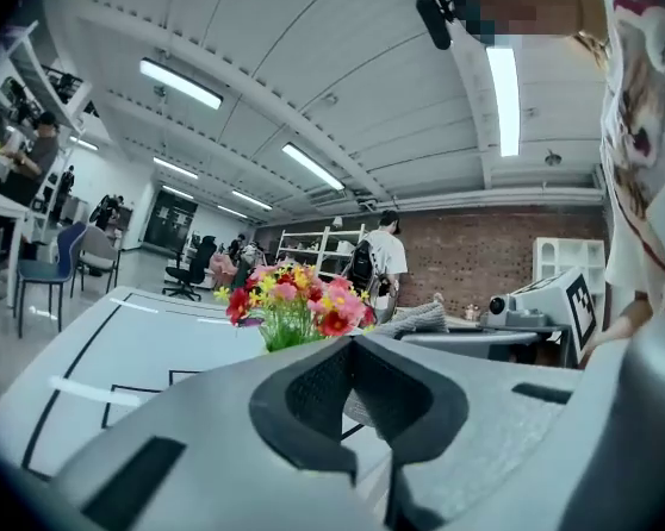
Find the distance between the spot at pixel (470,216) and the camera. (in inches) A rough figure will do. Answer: 99
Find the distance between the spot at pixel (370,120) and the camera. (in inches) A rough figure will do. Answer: 74
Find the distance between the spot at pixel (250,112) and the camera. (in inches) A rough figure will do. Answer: 81
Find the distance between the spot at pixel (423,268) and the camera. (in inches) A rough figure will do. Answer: 116
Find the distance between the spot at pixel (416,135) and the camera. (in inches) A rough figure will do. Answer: 74
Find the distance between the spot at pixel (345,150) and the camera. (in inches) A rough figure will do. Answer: 102
